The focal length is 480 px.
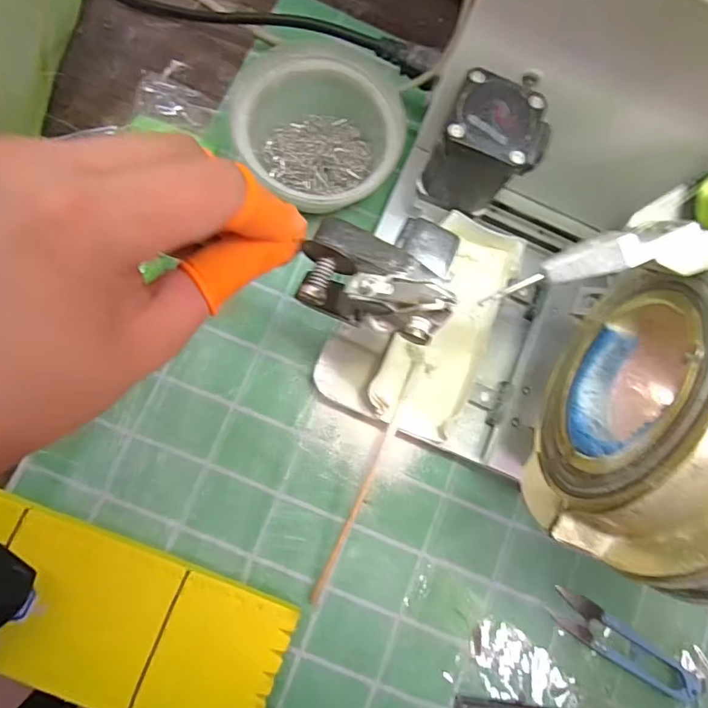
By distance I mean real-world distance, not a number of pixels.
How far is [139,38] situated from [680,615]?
52.7 cm

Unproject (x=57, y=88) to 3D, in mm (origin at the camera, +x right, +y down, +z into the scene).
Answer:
(-195, -174, 309)

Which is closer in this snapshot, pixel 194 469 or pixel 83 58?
pixel 194 469

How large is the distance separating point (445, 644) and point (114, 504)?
215 millimetres

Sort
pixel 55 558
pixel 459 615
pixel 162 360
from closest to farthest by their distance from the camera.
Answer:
pixel 162 360 < pixel 55 558 < pixel 459 615

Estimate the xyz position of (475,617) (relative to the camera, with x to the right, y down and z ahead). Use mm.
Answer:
(75, 162, 298)

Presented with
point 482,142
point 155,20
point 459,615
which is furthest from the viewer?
point 155,20

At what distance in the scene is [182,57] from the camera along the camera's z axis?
0.33 m

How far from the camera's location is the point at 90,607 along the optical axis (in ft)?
0.85

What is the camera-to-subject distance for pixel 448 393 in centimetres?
28.9

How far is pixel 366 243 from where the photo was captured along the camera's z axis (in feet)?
0.60

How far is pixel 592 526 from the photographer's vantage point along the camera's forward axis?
17.0 cm

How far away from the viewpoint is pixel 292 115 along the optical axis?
31.4cm

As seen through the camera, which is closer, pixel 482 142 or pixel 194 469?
pixel 482 142

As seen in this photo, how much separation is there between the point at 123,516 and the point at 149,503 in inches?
0.60

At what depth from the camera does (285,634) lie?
27.0cm

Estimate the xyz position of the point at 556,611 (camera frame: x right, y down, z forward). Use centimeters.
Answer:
(12.7, 16.2, 30.5)

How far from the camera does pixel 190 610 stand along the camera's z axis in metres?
0.27

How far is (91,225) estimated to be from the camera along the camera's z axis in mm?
123

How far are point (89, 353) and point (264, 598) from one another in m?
0.19

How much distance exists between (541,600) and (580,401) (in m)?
0.18

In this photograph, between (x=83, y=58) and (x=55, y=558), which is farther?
(x=83, y=58)

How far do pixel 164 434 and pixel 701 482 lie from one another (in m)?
0.26
